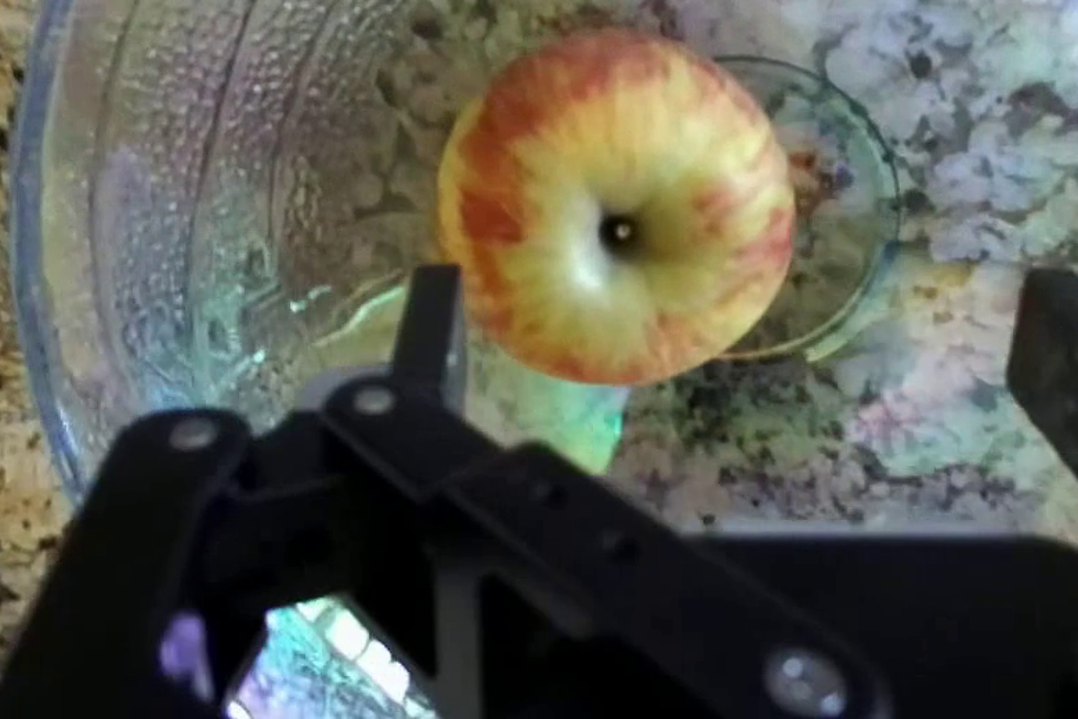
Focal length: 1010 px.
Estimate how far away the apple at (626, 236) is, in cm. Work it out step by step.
Actual span ≈ 7.7 cm
Edge pixels: (551, 43), (680, 371)
Apparent span = sqrt((680 - 551)^2 + (371 - 43)^2) = 352 px
Distance = focal length * actual span / apparent span = 1010 * 7.7 / 352 = 22.1 cm
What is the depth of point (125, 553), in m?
0.09
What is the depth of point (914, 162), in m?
0.27
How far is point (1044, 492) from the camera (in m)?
0.30
